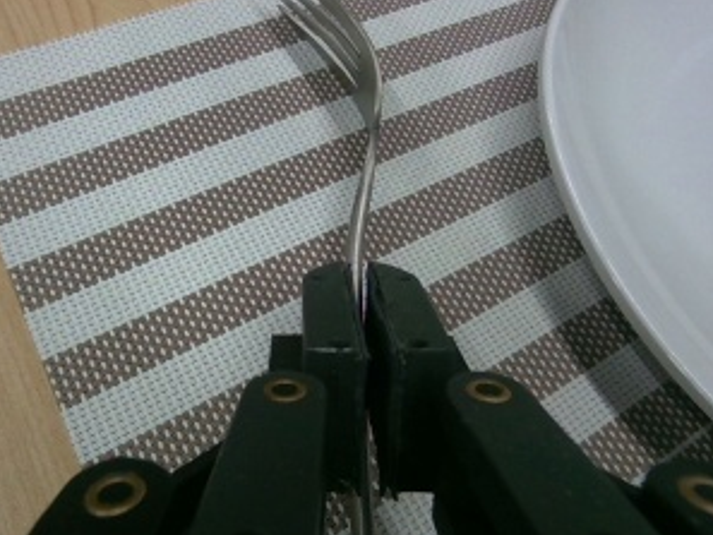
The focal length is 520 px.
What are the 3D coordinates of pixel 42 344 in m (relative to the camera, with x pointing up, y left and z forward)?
(-0.016, 0.064, 0.101)

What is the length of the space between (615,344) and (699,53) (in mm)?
105

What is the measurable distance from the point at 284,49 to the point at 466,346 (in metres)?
0.095

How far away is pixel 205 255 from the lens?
0.378 ft

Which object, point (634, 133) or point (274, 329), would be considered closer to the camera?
point (274, 329)

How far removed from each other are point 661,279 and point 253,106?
0.351 ft

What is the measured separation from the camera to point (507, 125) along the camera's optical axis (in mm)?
148

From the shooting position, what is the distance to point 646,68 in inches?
6.39

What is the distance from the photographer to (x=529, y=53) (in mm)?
162

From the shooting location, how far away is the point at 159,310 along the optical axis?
0.108m

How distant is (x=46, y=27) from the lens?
134 mm

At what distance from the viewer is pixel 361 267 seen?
0.098 metres

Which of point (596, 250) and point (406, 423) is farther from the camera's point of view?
point (596, 250)

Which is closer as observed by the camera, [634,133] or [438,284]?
[438,284]

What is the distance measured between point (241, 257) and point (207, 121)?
0.130 feet

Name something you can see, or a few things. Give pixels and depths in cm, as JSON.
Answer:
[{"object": "slim silver metal fork", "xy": [370, 101], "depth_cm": 13.8}]

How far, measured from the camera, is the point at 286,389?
0.069 metres

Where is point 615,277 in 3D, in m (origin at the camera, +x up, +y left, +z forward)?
(-0.002, -0.052, 0.111)
